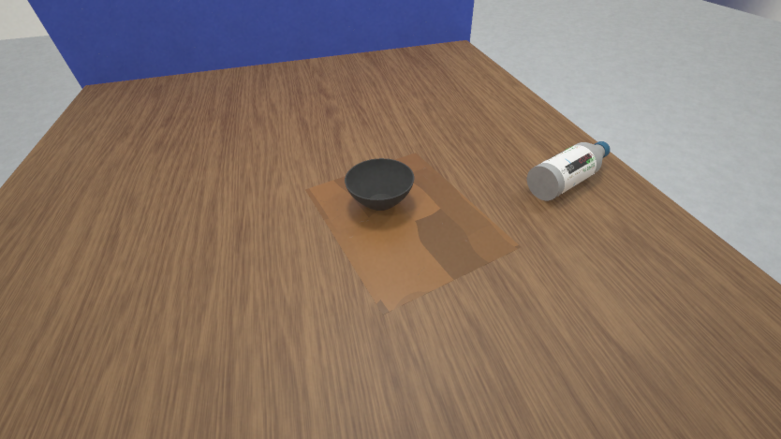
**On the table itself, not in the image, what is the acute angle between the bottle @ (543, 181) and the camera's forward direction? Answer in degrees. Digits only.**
56

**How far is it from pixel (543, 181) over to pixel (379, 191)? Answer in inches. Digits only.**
10.7

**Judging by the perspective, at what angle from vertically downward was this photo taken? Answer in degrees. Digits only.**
47

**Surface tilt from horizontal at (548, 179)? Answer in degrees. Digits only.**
90

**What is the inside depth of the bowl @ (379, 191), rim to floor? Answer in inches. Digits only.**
1.9

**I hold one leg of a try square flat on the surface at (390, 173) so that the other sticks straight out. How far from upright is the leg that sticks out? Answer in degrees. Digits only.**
58

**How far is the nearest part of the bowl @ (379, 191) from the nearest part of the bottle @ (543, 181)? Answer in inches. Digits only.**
7.7

